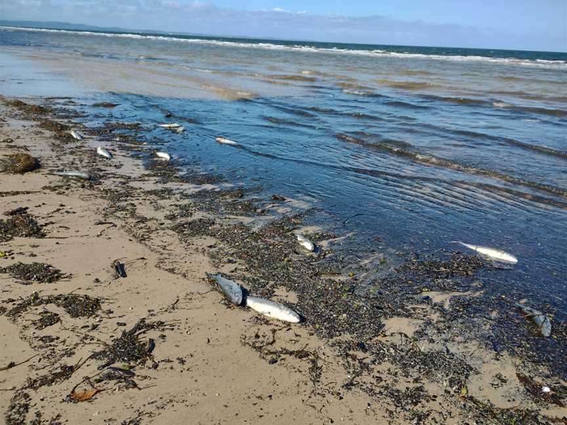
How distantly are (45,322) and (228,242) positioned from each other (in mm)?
2460

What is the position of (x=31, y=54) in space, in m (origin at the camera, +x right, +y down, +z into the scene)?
(-20.62, -12.93, 34.41)

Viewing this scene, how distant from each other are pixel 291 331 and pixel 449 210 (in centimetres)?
464

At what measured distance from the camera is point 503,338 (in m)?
4.32

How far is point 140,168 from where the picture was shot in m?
8.79

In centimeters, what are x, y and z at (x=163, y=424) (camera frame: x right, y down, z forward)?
(-89, 157, 311)

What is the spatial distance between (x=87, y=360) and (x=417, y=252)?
4.33 metres

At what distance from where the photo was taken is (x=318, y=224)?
6.69m

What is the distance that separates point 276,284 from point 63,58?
118 feet

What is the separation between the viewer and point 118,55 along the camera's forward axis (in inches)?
1678

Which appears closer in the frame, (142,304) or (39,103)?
(142,304)

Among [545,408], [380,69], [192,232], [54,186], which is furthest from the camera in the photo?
[380,69]

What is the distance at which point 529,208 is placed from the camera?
793 centimetres

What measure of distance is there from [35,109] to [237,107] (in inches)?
284

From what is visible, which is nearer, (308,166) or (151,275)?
(151,275)

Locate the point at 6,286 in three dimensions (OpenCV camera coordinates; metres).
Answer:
(-2.96, 0.80, 4.48)

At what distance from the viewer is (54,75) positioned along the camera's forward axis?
22828 millimetres

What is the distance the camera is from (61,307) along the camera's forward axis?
4.24 meters

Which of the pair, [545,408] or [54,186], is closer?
[545,408]

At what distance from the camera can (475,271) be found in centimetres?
555

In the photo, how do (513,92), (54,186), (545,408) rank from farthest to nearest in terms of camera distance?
(513,92)
(54,186)
(545,408)

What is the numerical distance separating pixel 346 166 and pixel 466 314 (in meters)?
5.88

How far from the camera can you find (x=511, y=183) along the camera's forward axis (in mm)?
9297
